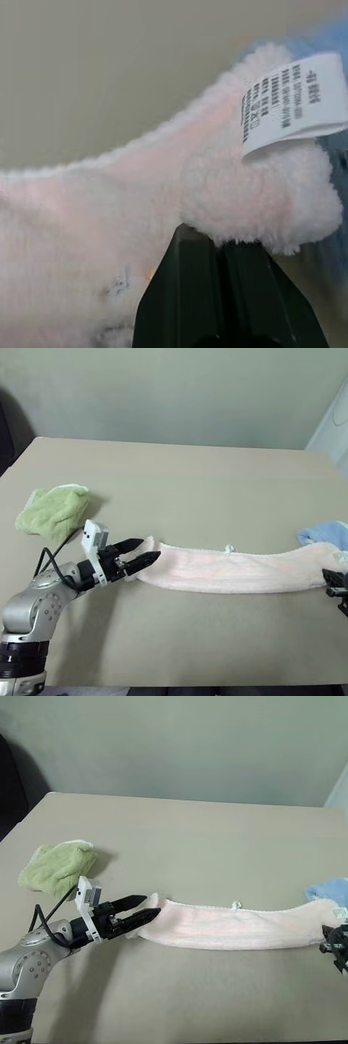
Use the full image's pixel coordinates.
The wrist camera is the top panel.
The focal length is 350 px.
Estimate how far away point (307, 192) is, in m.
0.08
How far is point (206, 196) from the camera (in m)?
0.08
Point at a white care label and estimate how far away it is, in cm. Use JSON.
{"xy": [297, 99], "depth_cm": 8.2}
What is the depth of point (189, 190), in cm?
8.4
